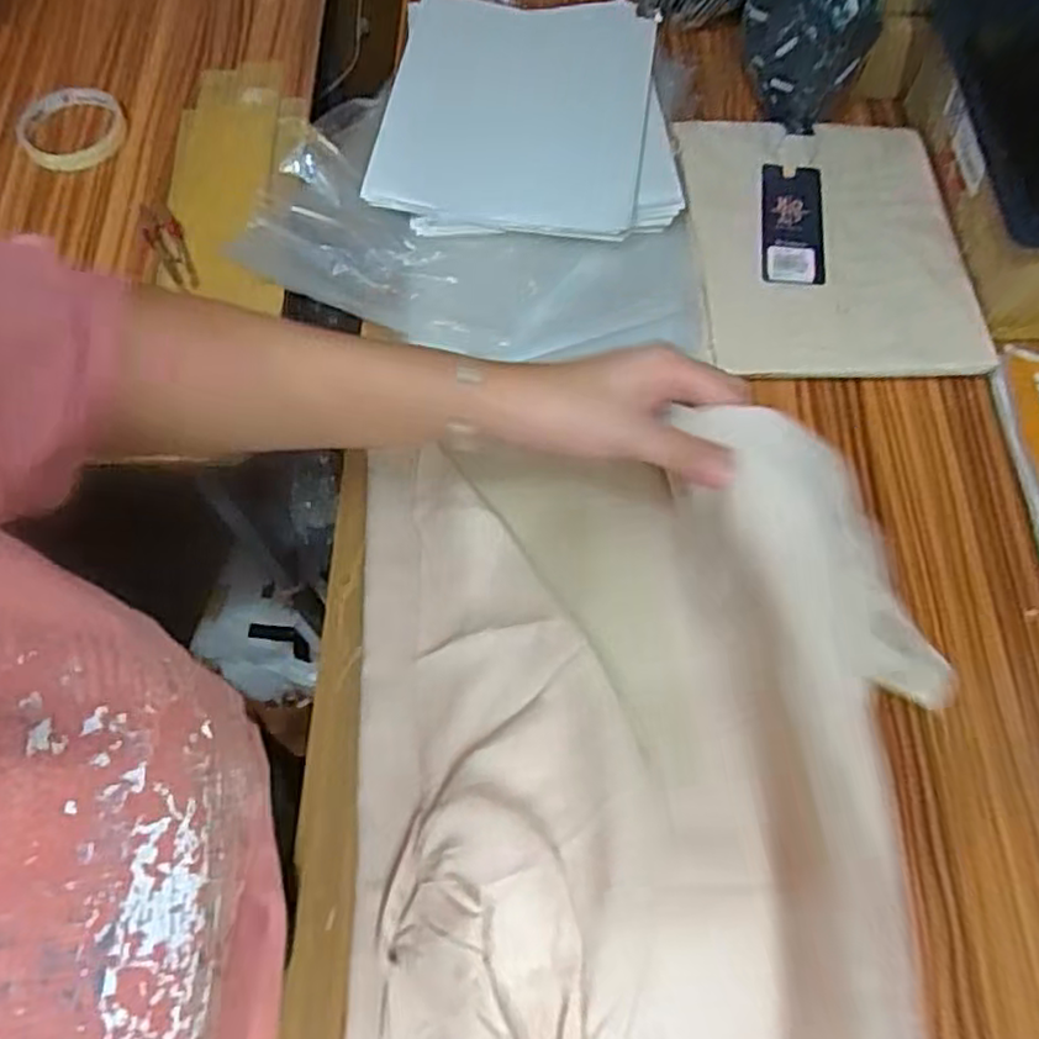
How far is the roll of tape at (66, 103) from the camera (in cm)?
67.4
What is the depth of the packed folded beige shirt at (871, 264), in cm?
62.4
